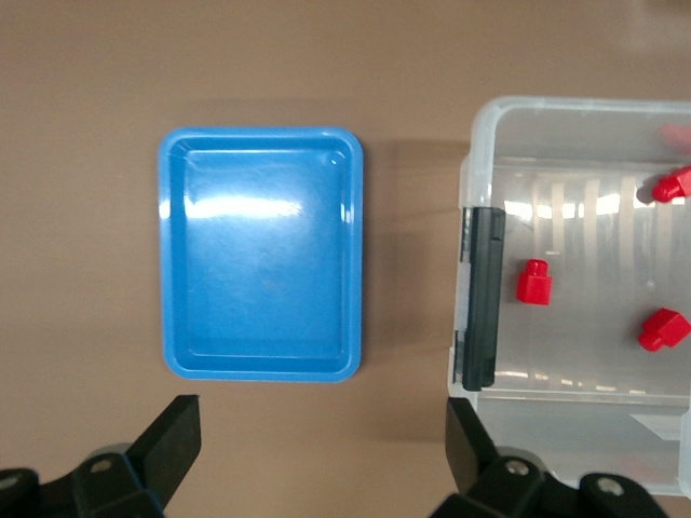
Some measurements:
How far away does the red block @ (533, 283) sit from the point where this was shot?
20.9 in
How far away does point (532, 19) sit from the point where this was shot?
21.3 in
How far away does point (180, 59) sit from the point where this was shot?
21.8 in
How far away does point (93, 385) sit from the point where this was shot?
23.5 in
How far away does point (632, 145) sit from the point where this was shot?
18.6 in
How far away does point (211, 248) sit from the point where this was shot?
22.6 in
